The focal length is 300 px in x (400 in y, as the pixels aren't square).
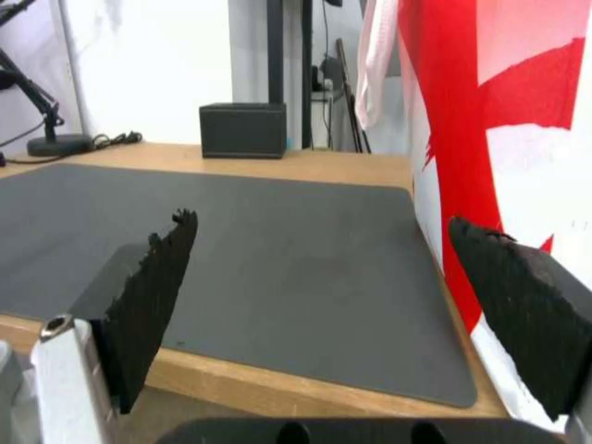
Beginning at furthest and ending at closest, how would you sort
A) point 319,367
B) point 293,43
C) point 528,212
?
point 293,43, point 319,367, point 528,212

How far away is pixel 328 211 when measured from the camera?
1.602ft

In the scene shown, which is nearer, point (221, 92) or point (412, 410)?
point (412, 410)

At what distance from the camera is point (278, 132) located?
730 millimetres

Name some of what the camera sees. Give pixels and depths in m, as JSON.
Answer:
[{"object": "mat", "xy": [277, 259], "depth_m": 0.373}]

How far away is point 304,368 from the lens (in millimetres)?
235

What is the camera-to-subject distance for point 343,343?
10.05 inches

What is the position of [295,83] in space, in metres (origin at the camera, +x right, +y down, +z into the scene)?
(-0.005, -0.488, 1.399)

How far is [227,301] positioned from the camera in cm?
30.5

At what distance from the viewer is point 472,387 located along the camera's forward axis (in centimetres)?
21.3

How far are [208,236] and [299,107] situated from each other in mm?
1151

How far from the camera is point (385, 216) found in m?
0.463

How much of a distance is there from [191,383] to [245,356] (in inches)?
1.85

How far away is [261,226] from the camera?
44.5 cm

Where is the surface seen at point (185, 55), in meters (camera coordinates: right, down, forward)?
(-0.323, -0.365, 0.869)

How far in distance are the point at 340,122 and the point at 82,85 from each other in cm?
214.4

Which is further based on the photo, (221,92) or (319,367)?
(221,92)

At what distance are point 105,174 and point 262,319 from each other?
0.540 metres
